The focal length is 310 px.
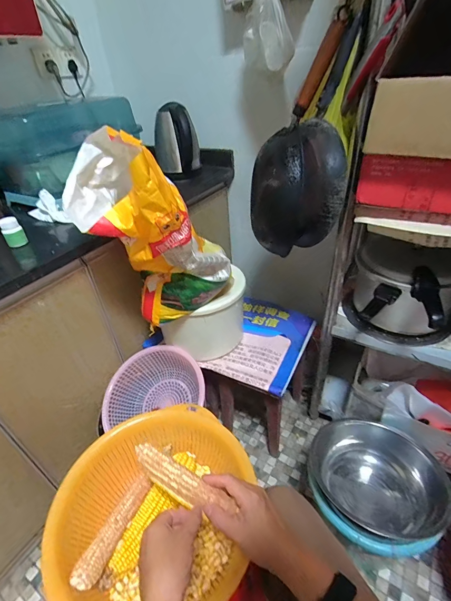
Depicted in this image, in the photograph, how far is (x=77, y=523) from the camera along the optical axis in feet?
1.62

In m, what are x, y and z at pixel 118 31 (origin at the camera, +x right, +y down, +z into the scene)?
(-0.388, -0.979, 1.143)

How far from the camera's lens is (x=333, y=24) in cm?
59.0

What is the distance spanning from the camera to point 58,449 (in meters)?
0.91

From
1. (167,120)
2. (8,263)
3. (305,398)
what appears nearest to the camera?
(8,263)

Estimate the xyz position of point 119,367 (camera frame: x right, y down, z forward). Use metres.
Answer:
(-0.345, 0.216, 1.020)

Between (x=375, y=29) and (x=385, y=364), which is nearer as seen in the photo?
(x=375, y=29)

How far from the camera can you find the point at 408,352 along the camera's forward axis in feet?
2.82

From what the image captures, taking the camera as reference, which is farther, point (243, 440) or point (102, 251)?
point (243, 440)

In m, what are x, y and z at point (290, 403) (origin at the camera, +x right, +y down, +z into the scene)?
(0.265, 0.425, 1.289)

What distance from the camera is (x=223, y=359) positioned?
3.286 ft

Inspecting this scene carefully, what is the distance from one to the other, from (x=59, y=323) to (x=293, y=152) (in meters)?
0.70

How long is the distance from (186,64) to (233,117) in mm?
249

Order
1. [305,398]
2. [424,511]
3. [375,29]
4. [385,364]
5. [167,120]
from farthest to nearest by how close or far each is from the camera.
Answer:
[305,398] > [385,364] > [167,120] > [424,511] > [375,29]

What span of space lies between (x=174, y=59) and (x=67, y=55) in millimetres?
373

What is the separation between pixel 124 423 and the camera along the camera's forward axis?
58.5 centimetres

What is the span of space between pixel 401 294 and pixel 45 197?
979 millimetres

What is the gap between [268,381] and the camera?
2.964ft

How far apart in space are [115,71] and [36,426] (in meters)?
1.30

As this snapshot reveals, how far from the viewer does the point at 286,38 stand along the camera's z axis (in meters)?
0.79

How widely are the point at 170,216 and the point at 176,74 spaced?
2.974 ft

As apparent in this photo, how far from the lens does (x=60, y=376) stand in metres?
0.87
